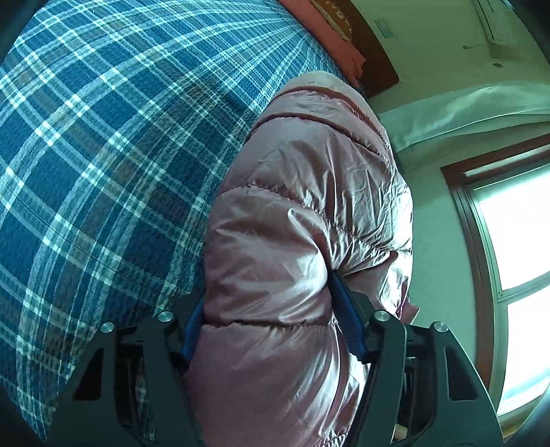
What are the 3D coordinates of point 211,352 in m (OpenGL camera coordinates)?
(-0.025, -0.052, -0.072)

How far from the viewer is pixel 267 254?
86 millimetres

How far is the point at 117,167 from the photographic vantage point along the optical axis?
0.086 meters

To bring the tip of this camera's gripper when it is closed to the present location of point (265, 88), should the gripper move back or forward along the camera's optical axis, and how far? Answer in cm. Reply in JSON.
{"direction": "forward", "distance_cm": 8.7}

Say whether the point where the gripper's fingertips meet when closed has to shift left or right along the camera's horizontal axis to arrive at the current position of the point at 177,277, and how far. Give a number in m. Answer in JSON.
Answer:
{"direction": "left", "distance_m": 0.052}

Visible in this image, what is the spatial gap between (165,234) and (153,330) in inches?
2.14

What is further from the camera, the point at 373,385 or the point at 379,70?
the point at 379,70

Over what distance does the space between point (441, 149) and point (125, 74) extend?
3.889ft

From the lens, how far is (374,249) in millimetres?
110

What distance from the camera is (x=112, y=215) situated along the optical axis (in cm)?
8.1

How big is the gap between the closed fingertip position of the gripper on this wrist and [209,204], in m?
0.063

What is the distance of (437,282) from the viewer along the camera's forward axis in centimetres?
60.0

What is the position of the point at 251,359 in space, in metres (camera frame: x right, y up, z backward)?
(-0.009, -0.051, -0.069)

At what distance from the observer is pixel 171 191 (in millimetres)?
110

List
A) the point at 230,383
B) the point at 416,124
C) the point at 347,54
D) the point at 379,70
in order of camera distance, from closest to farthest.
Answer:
the point at 230,383, the point at 416,124, the point at 347,54, the point at 379,70

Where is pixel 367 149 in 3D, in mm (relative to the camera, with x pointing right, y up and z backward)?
(54, 44, -110)

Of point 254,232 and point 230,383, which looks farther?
point 254,232

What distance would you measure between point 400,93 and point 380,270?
1.854 m

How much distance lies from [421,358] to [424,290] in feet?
2.574

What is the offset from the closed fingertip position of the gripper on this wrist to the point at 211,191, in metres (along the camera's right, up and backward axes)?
(-0.041, 0.057, -0.004)

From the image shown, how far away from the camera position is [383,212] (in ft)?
0.362

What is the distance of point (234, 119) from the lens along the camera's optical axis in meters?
0.166

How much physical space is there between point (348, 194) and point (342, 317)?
60 millimetres

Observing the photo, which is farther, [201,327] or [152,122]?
[152,122]

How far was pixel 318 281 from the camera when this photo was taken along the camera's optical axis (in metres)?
0.093

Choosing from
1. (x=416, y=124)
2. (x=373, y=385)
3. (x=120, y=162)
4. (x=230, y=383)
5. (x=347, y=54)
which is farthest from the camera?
(x=347, y=54)
